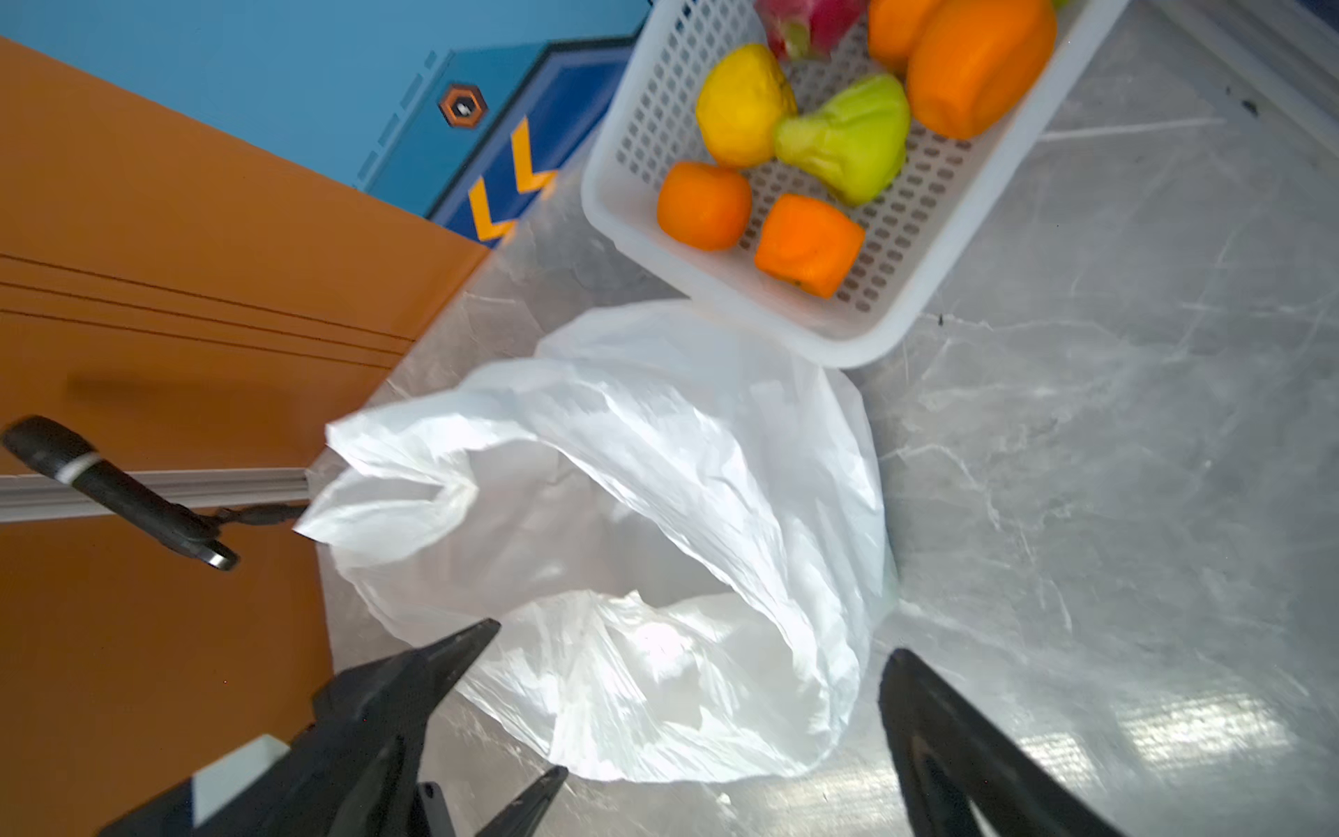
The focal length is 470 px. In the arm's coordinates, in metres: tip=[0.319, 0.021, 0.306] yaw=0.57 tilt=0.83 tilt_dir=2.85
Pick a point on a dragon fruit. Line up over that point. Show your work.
Dragon fruit: at (792, 30)
Where the gripper would land: (868, 536)
Error right in the image: about -0.027 m
Error up in the image: about 0.315 m
Image right, in the arm's axes = (cos(yaw), sin(yaw)) = (cos(0.57), sin(0.57)) = (0.842, 0.540)
Image up, in the arm's axes = (-sin(yaw), cos(yaw)) = (-0.540, 0.842)
Move = error right * image right + error up * image up = -0.027 * (0.842, 0.540) + 0.315 * (-0.540, 0.842) = (-0.193, 0.251) m
New position = tip + move = (0.319, 0.021) + (-0.193, 0.251) = (0.126, 0.272) m
Distance to move = sqrt((-0.193)^2 + 0.251^2) = 0.317 m
Lined up already (within 0.02 m)? 0.317 >= 0.02, so no
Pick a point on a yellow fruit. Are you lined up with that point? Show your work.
Yellow fruit: at (746, 100)
Where the gripper would land: (868, 536)
Error right in the image: about -0.061 m
Error up in the image: about 0.280 m
Image right, in the arm's axes = (cos(yaw), sin(yaw)) = (cos(0.57), sin(0.57)) = (0.842, 0.540)
Image up, in the arm's axes = (-sin(yaw), cos(yaw)) = (-0.540, 0.842)
Move = error right * image right + error up * image up = -0.061 * (0.842, 0.540) + 0.280 * (-0.540, 0.842) = (-0.203, 0.203) m
New position = tip + move = (0.319, 0.021) + (-0.203, 0.203) = (0.116, 0.224) m
Distance to move = sqrt((-0.203)^2 + 0.203^2) = 0.287 m
Lined up (within 0.02 m)? 0.287 >= 0.02, so no
